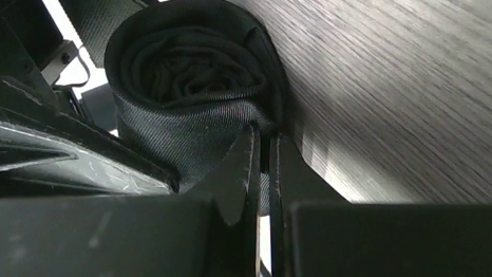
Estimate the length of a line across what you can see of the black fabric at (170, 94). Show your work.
Actual span ≈ 6.2 cm
Edge pixels: (118, 129), (266, 32)
Apparent span = √((266 - 118)² + (129 - 32)²) = 177 px
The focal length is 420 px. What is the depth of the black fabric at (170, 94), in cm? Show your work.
Depth = focal length × actual span / apparent span = 420 × 6.2 / 177 = 14.7 cm
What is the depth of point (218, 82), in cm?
14.9
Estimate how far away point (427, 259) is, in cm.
3.2
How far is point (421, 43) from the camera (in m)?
0.086
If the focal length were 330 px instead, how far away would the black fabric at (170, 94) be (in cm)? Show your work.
Depth = focal length × actual span / apparent span = 330 × 6.2 / 177 = 11.6 cm
